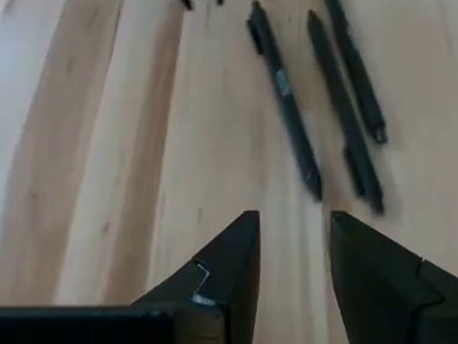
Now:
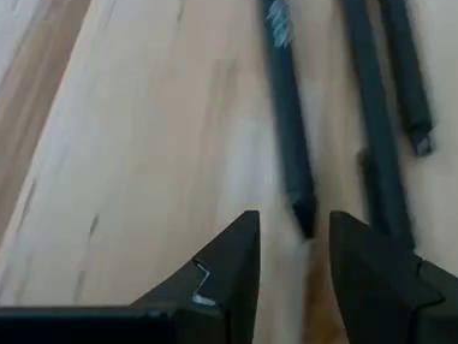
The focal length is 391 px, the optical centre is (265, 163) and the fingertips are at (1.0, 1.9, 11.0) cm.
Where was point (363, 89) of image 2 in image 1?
[339, 109]
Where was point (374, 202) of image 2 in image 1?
[355, 176]
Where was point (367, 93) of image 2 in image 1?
[341, 111]
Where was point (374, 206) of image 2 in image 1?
[355, 177]
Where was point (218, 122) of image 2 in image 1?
[258, 146]
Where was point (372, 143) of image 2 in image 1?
[348, 142]
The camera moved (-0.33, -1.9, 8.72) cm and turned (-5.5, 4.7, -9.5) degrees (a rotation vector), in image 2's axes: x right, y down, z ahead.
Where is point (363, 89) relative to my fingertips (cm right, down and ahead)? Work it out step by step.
Match in image 1: (339, 109)
Lens distortion: small
Corrected for the turn = (339, 109) rotated by (5.5, -4.7, 9.5) degrees = (318, 82)
Shift in x = 318 - 363 = -45 px
Pixels from centre = 318 - 265 = 53 px
Depth = (focal length × move right - pixels from centre × move ahead) / shift = (391 × (-0.33) - 53 × 8.72) / (-45) = (-129.03 - 462.16) / (-45) = -591.19 / (-45) = 13.1 cm
Right of the camera = (x - centre x) × depth / focal length = (363 - 265) × 13.1 / 391 = 3.3 cm
Down from the camera = (y - centre y) × depth / focal length = (89 - 163) × 13.1 / 391 = -2.5 cm
Offset = (right, down, depth) - fingertips = (3.3, -2.5, 13.1) - (1.0, 1.9, 11.0) = (2.3, -4.4, 2.1) cm
Between the fingers? no
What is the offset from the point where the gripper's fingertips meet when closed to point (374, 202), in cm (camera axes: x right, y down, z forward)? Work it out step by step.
Match in image 1: (355, 176)
Lens distortion: small
Corrected for the turn = (355, 176) rotated by (5.5, -4.7, 9.5) degrees = (322, 151)
Shift in x = 322 - 374 = -52 px
Pixels from centre = 322 - 265 = 57 px
Depth = (focal length × move right - pixels from centre × move ahead) / shift = (391 × (-0.33) - 57 × 8.72) / (-52) = (-129.03 - 497.04) / (-52) = -626.07 / (-52) = 12.0 cm
Right of the camera = (x - centre x) × depth / focal length = (374 - 265) × 12.0 / 391 = 3.3 cm
Down from the camera = (y - centre y) × depth / focal length = (202 - 163) × 12.0 / 391 = 1.2 cm
Offset = (right, down, depth) - fingertips = (3.3, 1.2, 12.0) - (1.0, 1.9, 11.0) = (2.3, -0.7, 1.0) cm
Between the fingers? maybe
